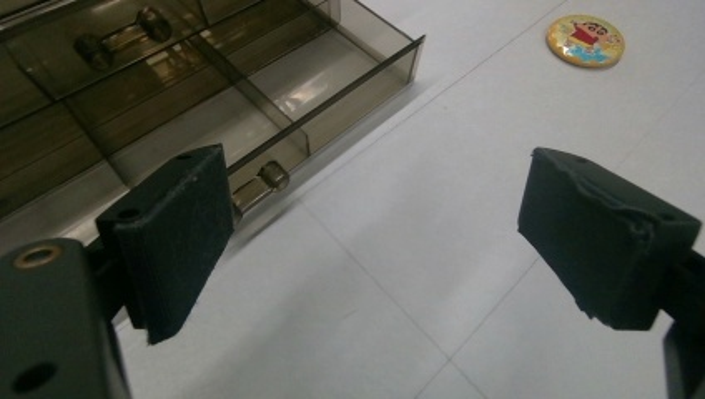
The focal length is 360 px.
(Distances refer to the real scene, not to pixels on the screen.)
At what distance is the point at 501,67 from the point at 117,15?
0.19m

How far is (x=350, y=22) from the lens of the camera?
0.21 metres

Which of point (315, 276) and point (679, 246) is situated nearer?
point (679, 246)

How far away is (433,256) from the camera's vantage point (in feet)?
0.51

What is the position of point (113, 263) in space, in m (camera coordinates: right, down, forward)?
(-0.044, 0.012, 0.065)

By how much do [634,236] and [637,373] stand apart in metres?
0.11

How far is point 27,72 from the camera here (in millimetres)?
132

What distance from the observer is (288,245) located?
0.16 meters

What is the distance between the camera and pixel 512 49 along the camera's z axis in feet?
0.72

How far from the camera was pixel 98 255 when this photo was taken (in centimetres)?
6.6

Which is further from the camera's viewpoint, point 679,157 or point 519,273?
point 679,157

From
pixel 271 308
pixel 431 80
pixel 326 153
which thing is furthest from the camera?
pixel 431 80

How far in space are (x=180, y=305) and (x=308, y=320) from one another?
7.5cm

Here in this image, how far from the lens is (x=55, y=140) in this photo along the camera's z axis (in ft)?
0.58

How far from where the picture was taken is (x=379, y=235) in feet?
0.53

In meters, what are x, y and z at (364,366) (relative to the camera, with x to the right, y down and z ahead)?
(0.005, 0.062, 0.134)

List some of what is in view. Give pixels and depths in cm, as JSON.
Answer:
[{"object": "small knob", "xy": [275, 175], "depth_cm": 15.2}]
